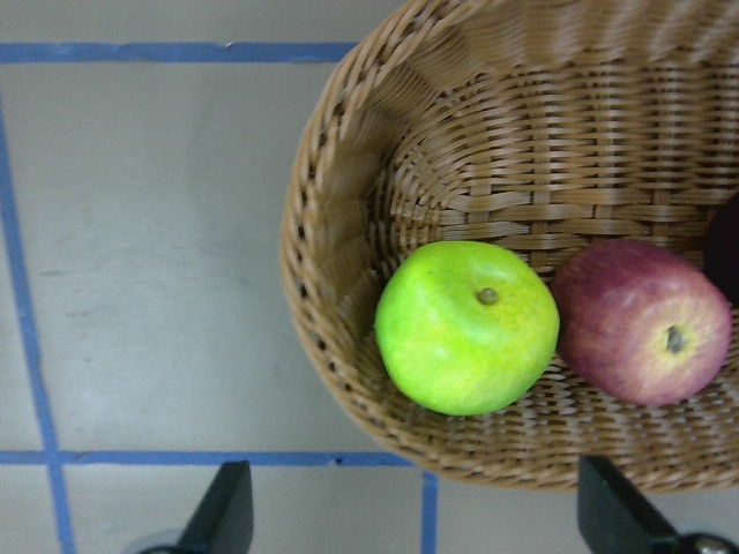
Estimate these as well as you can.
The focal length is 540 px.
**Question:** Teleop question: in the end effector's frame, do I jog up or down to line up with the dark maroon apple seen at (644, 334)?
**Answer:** Up

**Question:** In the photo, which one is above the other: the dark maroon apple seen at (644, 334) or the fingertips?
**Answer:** The dark maroon apple seen at (644, 334)

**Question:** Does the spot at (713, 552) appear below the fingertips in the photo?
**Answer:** Yes

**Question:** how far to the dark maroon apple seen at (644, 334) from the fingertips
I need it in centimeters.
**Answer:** ~13.5 centimeters

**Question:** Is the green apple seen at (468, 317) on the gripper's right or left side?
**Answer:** Right

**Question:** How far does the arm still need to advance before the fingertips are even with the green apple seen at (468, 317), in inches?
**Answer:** ~2.8 inches

